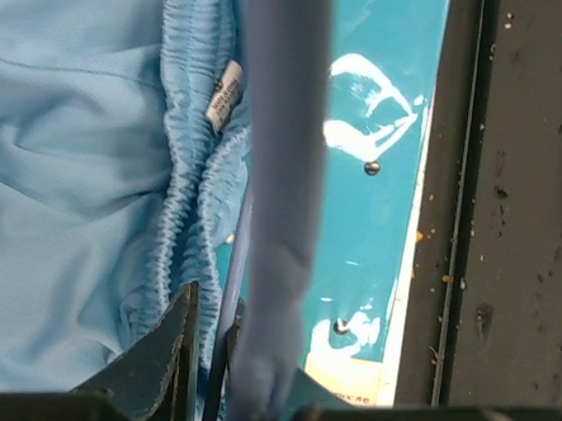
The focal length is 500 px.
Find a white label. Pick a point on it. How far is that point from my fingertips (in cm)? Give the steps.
Where the fingertips would meet: at (210, 306), depth ~ 14.9 cm
White label: at (227, 95), depth ~ 22.6 cm
Ahead = object depth - fingertip depth = 22.6 - 14.9 = 7.7 cm
Right of the fingertips ~ 0.7 cm
Down from the fingertips ~ -8.6 cm
Distance = sqrt(ahead**2 + right**2 + down**2) = sqrt(7.7**2 + 0.7**2 + (-8.6)**2) = 11.6 cm
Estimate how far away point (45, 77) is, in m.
0.21
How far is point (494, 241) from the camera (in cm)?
28.5
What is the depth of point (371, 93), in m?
0.26
